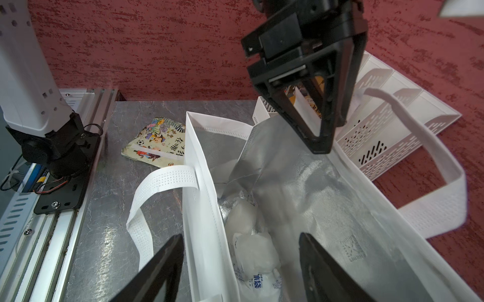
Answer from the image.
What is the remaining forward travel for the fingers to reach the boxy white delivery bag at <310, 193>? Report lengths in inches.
5.1 in
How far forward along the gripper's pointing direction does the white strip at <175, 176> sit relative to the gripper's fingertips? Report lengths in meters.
0.080 m
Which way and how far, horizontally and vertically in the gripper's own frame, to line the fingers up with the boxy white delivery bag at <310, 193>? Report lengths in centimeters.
Right by 10.1 cm, down by 7.6 cm
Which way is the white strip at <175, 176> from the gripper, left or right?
Left
